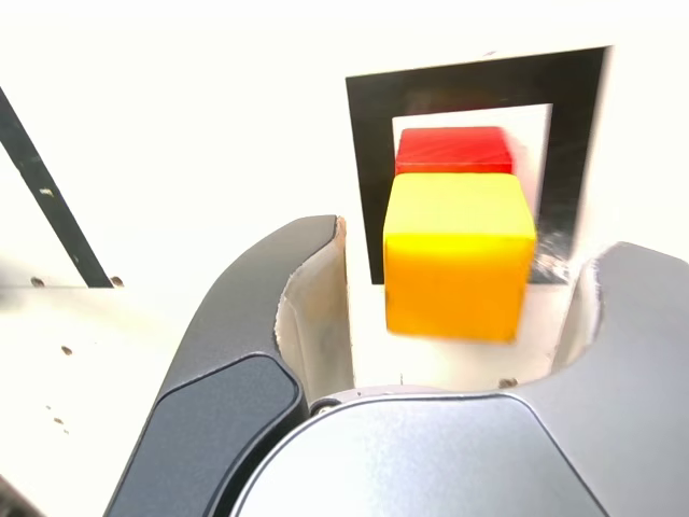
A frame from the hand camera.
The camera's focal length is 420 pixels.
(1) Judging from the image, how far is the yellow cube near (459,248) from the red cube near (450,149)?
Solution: I'd say 56 millimeters.
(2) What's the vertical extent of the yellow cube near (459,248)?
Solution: It stands 83 millimeters high.
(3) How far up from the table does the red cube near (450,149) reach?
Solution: I'd say 40 millimeters.
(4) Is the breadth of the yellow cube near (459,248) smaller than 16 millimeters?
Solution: No
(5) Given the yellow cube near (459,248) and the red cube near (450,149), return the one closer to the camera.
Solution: Looks like the yellow cube.
